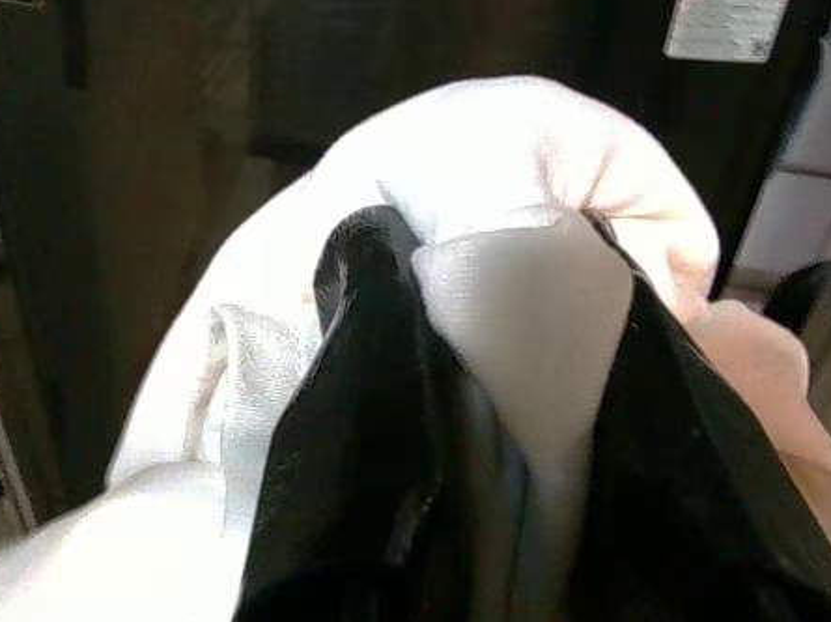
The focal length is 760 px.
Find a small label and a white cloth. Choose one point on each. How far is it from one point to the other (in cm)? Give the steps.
Small label: at (725, 21), depth ~ 39.1 cm
White cloth: at (488, 167), depth ~ 8.5 cm
Offset in the image plane ~ 17.5 cm
Depth offset = 39.1 - 8.5 = 30.6 cm
Distance = sqrt(offset in the image plane**2 + depth offset**2) = sqrt(17.5**2 + 30.6**2) = 35.3 cm
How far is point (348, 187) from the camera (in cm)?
10.3
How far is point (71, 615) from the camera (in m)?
0.09
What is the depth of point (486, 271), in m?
0.07
